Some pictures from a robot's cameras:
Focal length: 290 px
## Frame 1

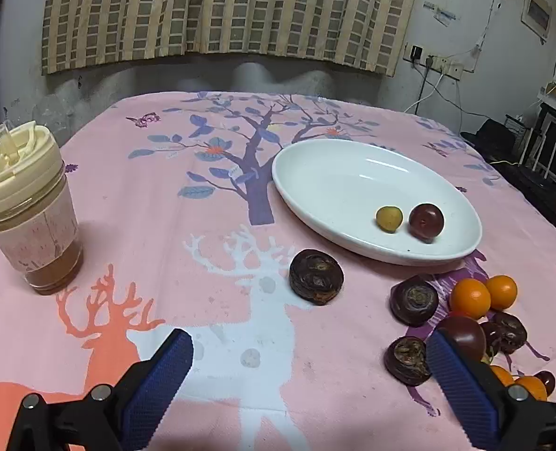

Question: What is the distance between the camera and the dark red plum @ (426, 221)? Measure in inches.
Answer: 10.5 inches

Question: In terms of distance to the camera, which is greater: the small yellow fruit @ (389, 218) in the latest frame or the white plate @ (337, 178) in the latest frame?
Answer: the white plate

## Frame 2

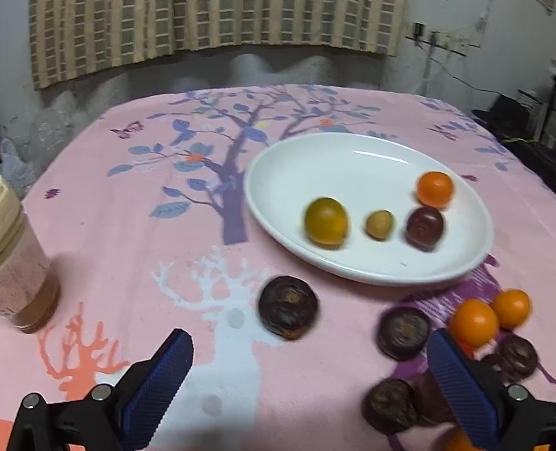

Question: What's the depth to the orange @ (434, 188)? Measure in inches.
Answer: 10.7 inches

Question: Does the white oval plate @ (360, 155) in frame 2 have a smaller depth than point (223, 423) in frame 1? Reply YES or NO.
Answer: NO

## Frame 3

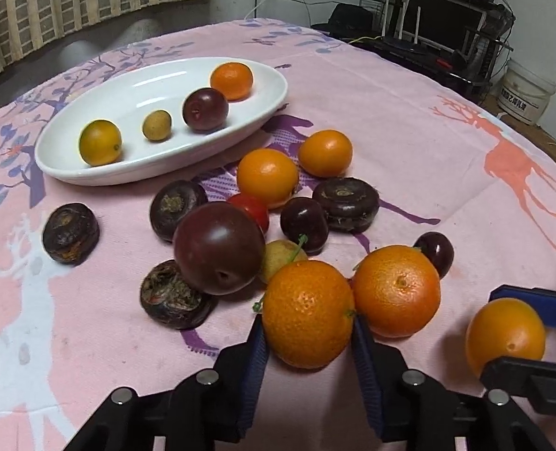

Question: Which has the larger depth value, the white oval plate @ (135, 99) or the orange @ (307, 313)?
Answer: the white oval plate

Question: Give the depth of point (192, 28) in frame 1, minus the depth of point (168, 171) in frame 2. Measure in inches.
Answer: 17.3 inches

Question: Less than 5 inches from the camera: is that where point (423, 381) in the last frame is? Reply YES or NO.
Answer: YES

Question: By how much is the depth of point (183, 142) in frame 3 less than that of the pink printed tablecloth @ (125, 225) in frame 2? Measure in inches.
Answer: 1.7 inches

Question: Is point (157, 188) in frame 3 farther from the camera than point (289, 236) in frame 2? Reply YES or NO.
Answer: NO

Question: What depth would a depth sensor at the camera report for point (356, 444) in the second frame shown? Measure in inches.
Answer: 5.0 inches

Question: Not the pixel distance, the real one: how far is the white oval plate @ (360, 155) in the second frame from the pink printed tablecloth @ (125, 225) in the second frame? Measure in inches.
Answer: 11.5 inches

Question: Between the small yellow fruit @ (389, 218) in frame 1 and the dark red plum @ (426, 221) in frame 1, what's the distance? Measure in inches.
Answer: 1.6 inches

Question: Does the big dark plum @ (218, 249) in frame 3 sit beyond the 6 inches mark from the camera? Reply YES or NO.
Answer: NO

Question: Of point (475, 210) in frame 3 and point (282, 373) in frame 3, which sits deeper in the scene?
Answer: point (475, 210) in frame 3

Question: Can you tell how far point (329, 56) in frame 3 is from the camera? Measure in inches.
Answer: 16.4 inches

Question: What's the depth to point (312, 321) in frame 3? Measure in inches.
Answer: 3.8 inches

